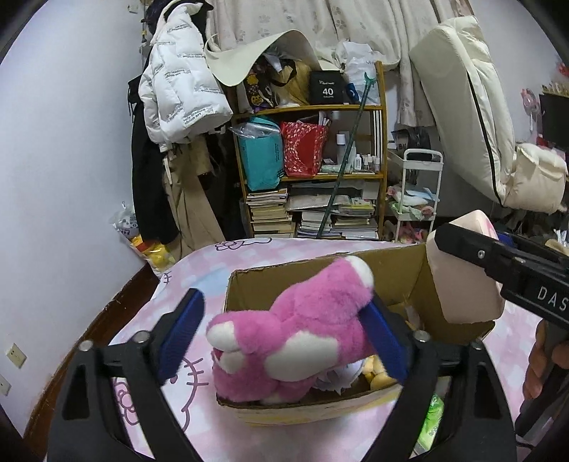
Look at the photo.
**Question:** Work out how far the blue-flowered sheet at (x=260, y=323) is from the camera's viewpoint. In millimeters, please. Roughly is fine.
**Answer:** not in frame

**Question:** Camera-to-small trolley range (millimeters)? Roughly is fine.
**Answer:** 815 mm

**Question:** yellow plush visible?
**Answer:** yes

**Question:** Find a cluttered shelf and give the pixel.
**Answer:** (x=313, y=171)

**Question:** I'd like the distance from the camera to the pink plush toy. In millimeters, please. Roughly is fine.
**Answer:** 91 mm

